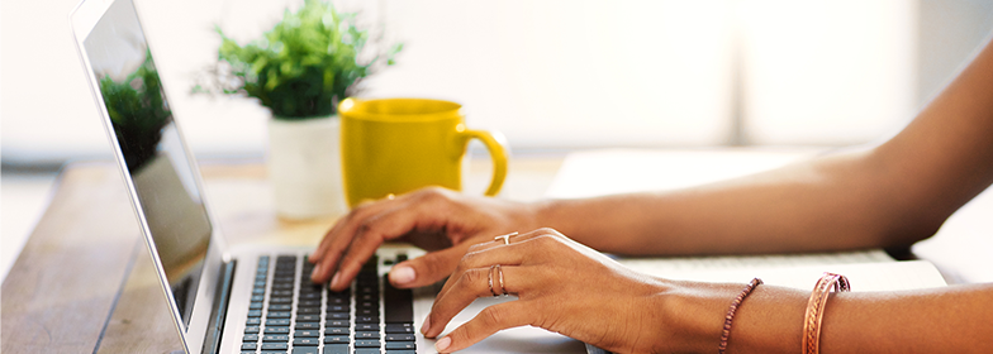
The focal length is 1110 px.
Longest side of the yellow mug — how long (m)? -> 0.120
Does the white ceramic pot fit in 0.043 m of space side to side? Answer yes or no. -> no
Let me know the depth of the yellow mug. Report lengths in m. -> 0.801
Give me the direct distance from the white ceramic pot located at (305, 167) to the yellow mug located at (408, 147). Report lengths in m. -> 0.093
